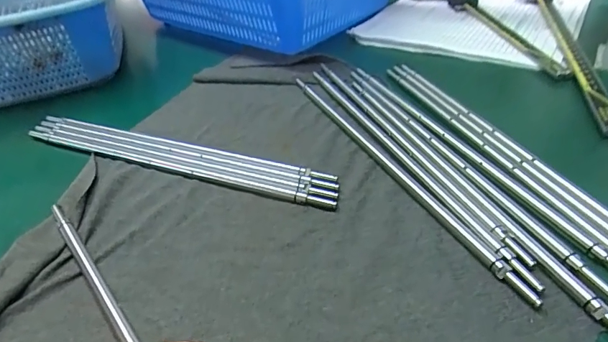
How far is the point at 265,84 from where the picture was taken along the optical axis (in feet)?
1.306

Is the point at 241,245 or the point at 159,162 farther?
the point at 159,162

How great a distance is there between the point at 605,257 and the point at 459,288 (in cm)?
7.5

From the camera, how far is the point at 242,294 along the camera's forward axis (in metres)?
0.209

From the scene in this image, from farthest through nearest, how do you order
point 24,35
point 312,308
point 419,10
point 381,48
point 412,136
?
point 419,10, point 381,48, point 24,35, point 412,136, point 312,308

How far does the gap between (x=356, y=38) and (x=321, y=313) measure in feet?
1.149

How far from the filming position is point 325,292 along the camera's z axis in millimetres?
210

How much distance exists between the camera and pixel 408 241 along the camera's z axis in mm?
228

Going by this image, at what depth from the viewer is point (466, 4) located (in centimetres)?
51.6

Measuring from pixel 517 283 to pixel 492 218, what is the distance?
43 mm

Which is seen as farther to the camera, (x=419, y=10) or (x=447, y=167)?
(x=419, y=10)

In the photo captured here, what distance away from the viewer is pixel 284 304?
0.204 metres

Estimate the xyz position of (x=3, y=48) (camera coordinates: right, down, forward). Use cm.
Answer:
(-26.2, -10.7, 35.3)

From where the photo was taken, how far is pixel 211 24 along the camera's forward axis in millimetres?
478

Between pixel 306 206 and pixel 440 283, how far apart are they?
92 mm

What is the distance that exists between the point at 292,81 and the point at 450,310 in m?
0.267

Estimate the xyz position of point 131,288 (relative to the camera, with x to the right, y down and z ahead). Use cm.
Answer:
(-9.3, 6.3, 21.8)

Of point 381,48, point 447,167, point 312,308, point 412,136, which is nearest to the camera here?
point 312,308

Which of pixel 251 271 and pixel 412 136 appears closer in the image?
pixel 251 271

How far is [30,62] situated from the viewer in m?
0.369

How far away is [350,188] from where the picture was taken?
26.9 centimetres

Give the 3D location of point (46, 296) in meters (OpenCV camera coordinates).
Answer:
(-0.138, 0.067, 0.217)

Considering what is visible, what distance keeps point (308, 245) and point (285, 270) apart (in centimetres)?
2.1
